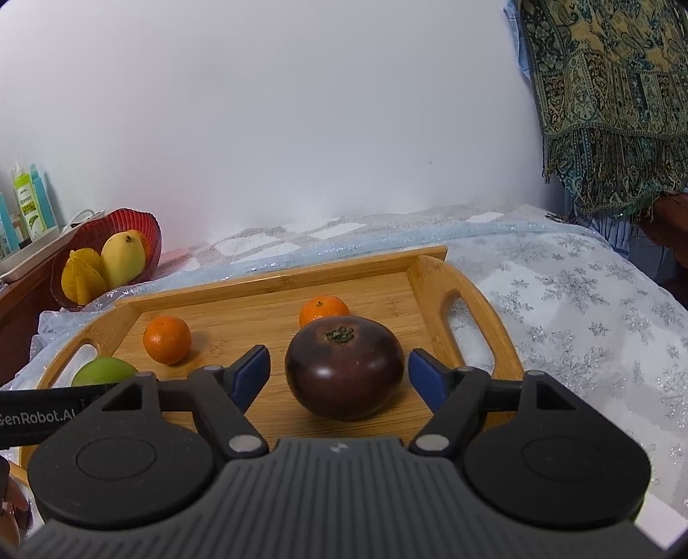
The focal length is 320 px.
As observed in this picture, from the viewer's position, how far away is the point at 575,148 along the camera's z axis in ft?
1.227

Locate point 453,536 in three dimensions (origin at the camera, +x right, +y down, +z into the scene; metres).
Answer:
(0.016, 0.038, 0.033)

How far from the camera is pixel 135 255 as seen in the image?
38.1 cm

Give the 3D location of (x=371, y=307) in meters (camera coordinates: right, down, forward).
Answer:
(0.025, 0.026, 0.259)

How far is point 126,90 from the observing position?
469 mm

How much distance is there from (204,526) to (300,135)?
22.75 inches

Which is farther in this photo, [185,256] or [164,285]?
[185,256]

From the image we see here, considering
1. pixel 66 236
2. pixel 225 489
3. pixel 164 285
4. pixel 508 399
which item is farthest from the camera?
pixel 66 236

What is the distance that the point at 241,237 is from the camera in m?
0.554

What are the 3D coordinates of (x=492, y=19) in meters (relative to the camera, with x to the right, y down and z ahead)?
(0.281, -0.471, 0.399)

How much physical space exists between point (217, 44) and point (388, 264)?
1.690 ft

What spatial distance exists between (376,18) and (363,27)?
1.16 inches

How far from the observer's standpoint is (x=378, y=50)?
453 millimetres

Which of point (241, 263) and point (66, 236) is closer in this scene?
point (241, 263)

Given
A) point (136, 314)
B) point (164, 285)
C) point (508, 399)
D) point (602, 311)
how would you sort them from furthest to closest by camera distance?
point (164, 285) → point (136, 314) → point (602, 311) → point (508, 399)

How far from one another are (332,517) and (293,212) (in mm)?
590

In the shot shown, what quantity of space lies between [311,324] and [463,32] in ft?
1.882

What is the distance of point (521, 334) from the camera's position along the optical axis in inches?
8.19

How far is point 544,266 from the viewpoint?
0.947 ft

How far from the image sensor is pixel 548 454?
0.153 feet

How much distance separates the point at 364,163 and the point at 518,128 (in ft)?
1.029

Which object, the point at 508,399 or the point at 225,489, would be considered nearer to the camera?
the point at 225,489

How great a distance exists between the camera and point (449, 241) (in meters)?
0.373
